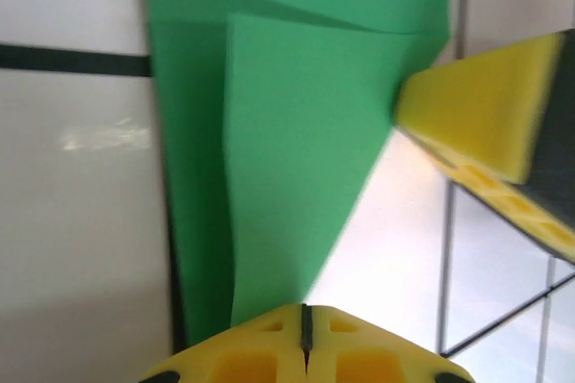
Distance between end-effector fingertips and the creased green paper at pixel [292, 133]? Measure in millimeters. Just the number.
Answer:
45
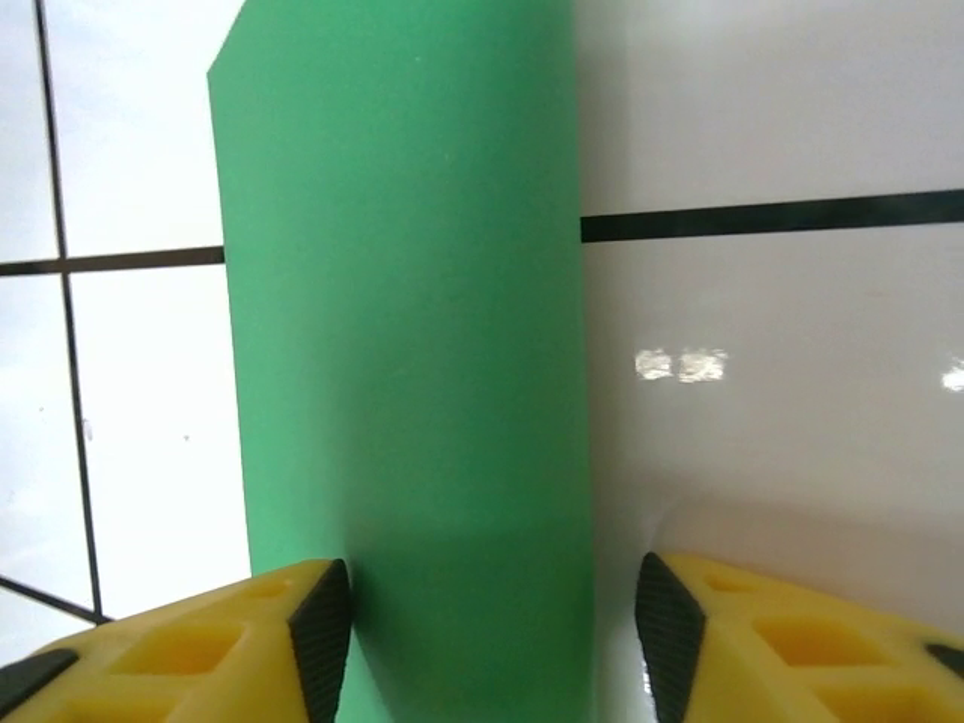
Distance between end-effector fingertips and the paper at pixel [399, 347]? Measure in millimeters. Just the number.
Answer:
41
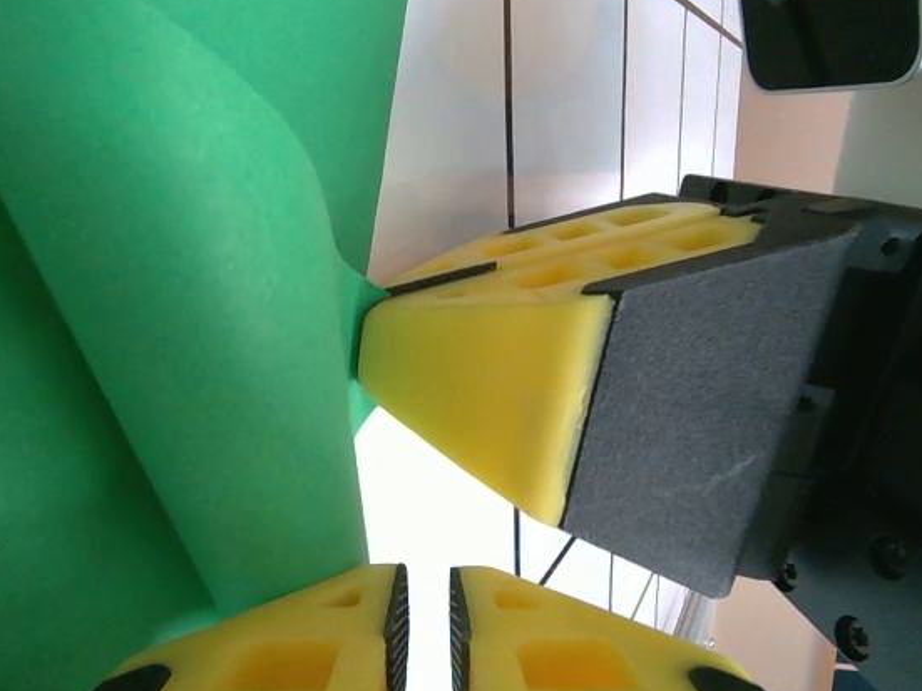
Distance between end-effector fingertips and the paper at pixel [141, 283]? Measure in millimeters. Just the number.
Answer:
58
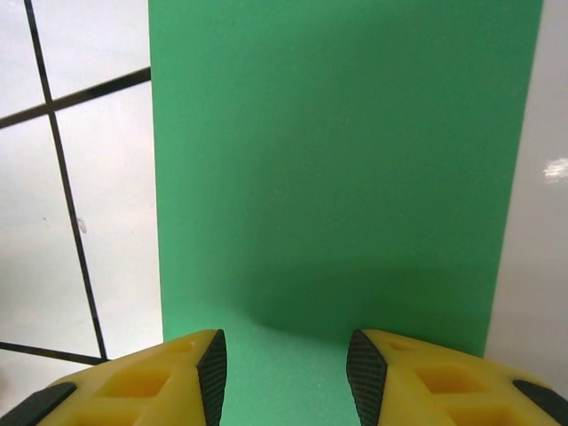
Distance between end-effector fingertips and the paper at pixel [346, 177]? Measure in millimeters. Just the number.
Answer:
46
